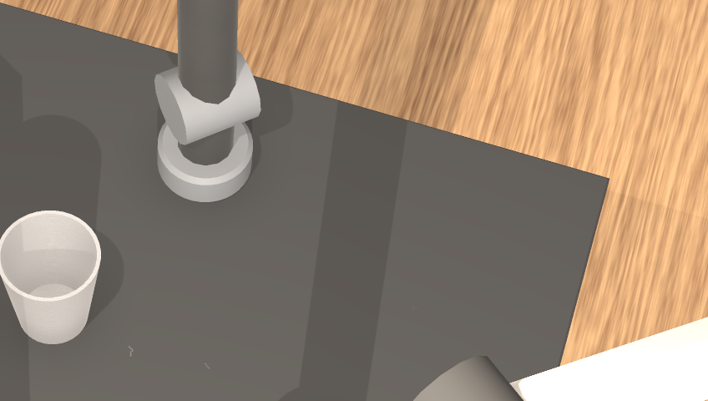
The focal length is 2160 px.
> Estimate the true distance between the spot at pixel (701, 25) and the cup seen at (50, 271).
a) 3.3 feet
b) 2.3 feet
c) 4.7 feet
c
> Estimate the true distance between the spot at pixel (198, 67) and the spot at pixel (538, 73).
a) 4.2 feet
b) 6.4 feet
a
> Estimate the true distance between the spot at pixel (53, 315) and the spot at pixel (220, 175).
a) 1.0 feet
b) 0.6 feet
b
